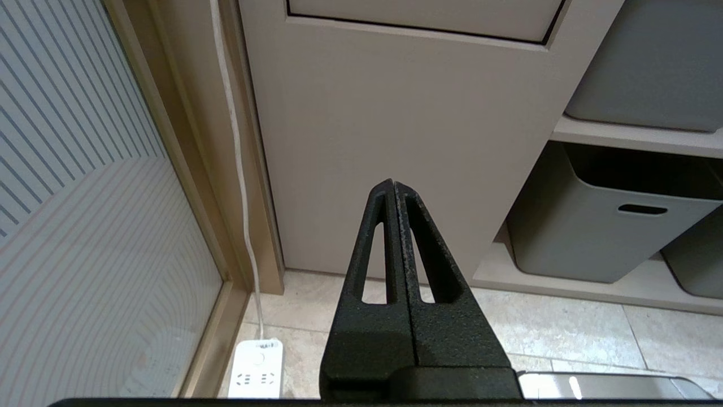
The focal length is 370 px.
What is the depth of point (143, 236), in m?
0.449
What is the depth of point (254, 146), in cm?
55.6
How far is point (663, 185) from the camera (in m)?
0.736
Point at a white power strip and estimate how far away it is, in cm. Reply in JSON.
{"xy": [257, 371], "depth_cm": 68.8}
